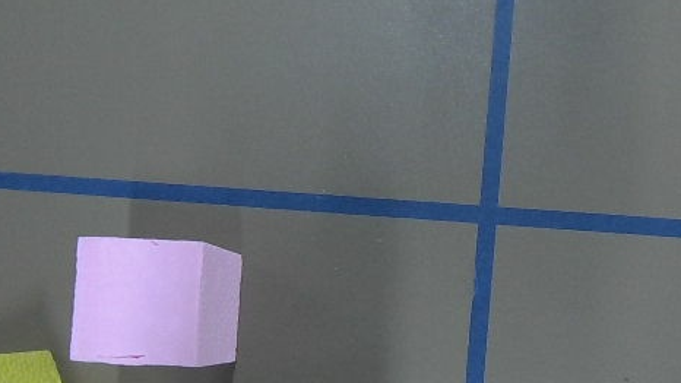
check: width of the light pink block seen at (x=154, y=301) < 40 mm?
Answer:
nope
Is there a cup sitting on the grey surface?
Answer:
No, there is no cup in view on the grey surface.
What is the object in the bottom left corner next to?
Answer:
The yellow-green object in the corner is next to a light purple block.
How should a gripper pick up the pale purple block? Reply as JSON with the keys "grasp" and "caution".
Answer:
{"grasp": "Close the jaws on two opposite flat sides of the block", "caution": "Avoid bumping the yellow-green object near its lower left"}
